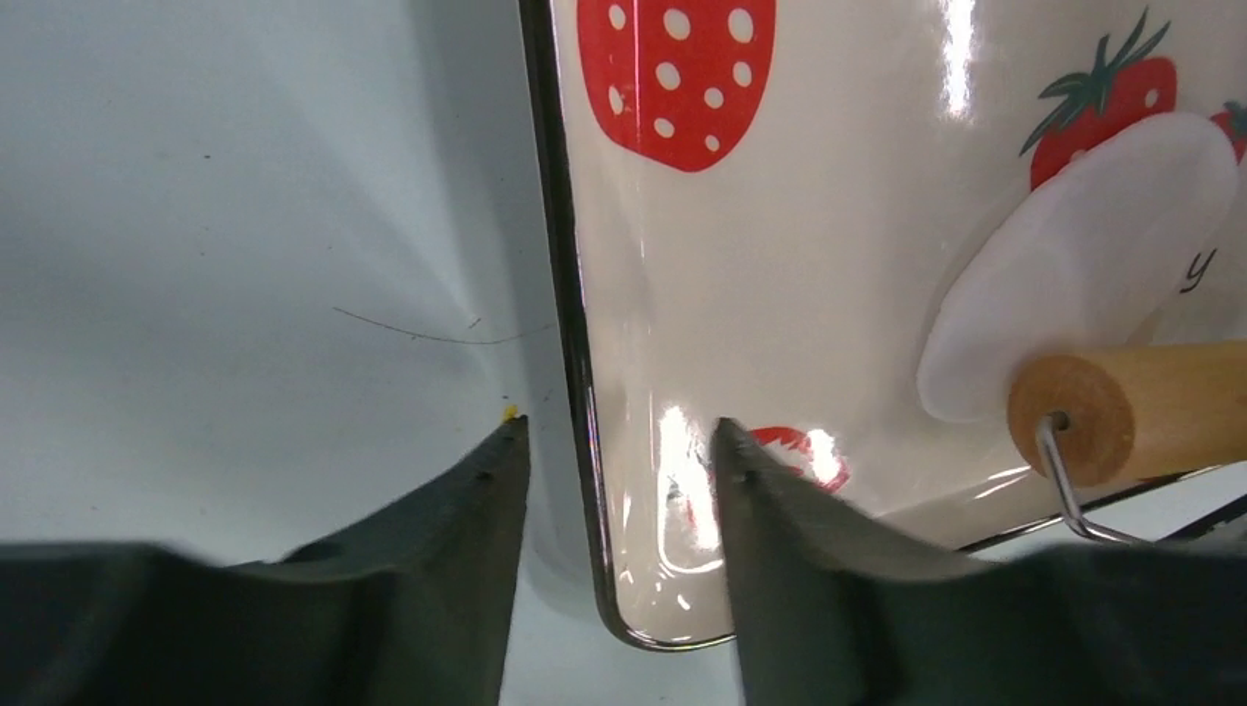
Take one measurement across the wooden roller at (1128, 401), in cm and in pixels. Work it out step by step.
Actual size ≈ 3.8 cm
Endpoints: (1124, 347), (1136, 479)
Size in the image = sqrt((1136 - 1124)^2 + (479 - 347)^2) = 133 px
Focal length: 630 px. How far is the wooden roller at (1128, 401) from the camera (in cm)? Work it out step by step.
Depth = focal length * actual size / size in the image = 630 * 3.8 / 133 = 18.0 cm
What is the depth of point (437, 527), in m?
0.083
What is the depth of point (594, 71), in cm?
12.4
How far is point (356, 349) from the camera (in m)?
0.142
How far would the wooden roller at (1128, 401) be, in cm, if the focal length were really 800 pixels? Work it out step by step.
Depth = focal length * actual size / size in the image = 800 * 3.8 / 133 = 22.9 cm
